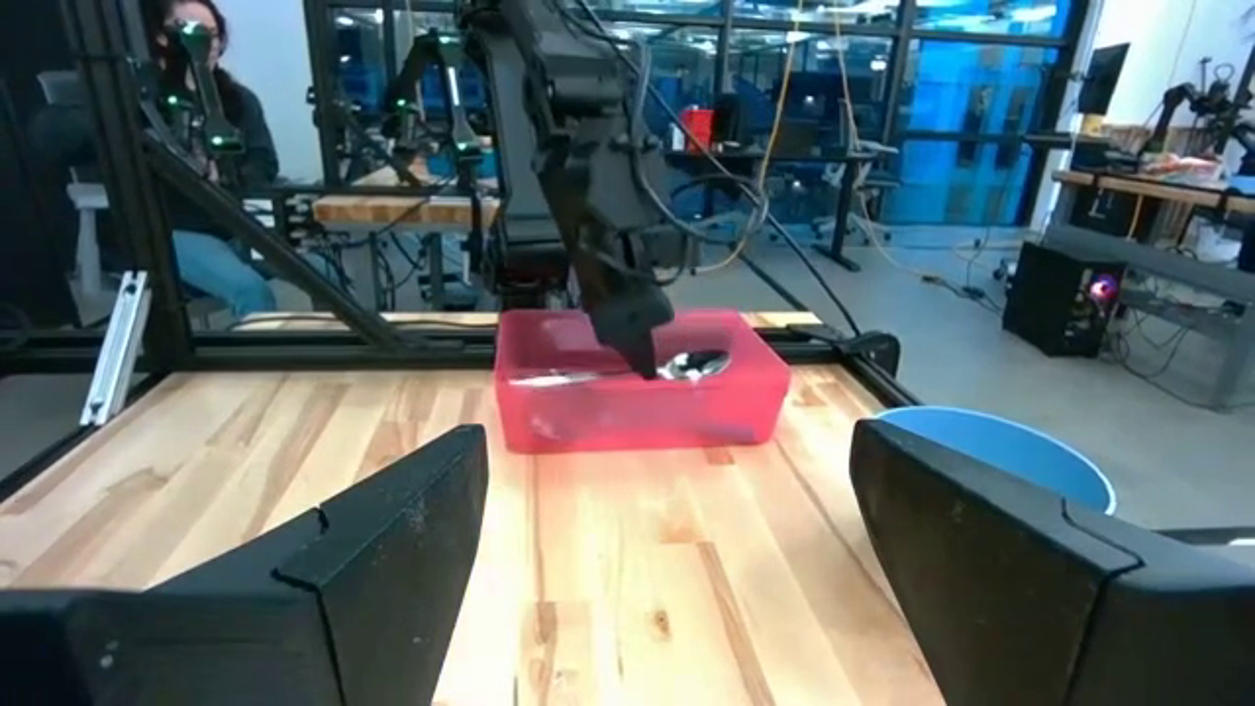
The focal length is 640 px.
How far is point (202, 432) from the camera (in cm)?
54.8
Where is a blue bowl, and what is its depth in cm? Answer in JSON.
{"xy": [1001, 442], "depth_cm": 46.2}
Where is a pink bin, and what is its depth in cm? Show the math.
Position in the image: (620, 412)
Opposite edges: (495, 381), (789, 381)
Size in pixels = 789 − 495 = 294 px
Physical size ≈ 24.5 cm
Distance = focal length × physical size ÷ size in pixels = 640 × 24.5 ÷ 294 = 53.3 cm
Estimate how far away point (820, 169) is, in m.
4.463
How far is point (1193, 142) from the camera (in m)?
3.081
